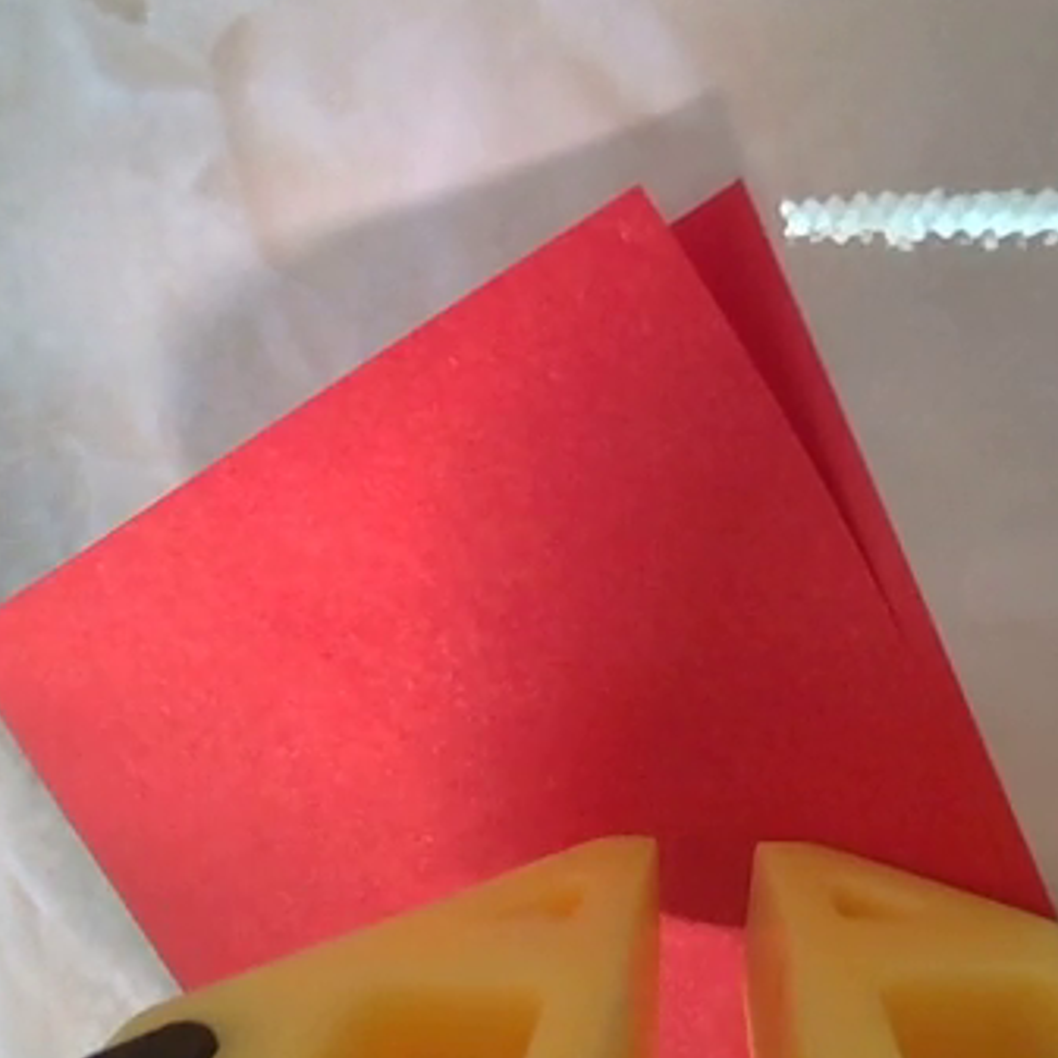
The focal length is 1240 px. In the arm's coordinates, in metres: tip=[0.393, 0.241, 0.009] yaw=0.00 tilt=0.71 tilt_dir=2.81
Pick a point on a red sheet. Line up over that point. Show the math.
Red sheet: at (532, 594)
Where the gripper would land: (718, 894)
Gap right in the image: about -0.013 m
Gap up in the image: about 0.023 m
Image right, in the arm's axes = (cos(yaw), sin(yaw)) = (cos(0.00), sin(0.00)) = (1.000, 0.000)
Image up, in the arm's axes = (-sin(yaw), cos(yaw)) = (0.000, 1.000)
Move = gap right * image right + gap up * image up = -0.013 * (1.000, 0.000) + 0.023 * (0.000, 1.000) = (-0.013, 0.023) m
New position = tip + move = (0.393, 0.241) + (-0.013, 0.023) = (0.380, 0.264) m
Length of the move = sqrt((-0.013)^2 + 0.023^2) = 0.026 m
Lined up to begin with (within 0.02 m)? 0.026 >= 0.02, so no
